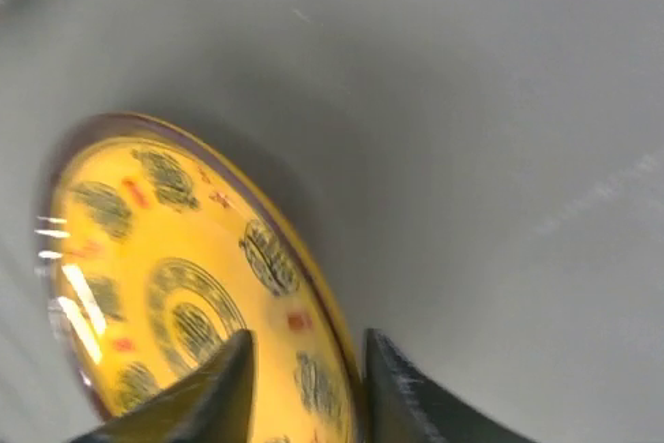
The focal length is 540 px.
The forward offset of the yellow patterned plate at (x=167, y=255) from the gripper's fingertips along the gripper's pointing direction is 3.5 cm.
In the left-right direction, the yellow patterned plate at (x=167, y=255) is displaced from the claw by 4.7 cm left.
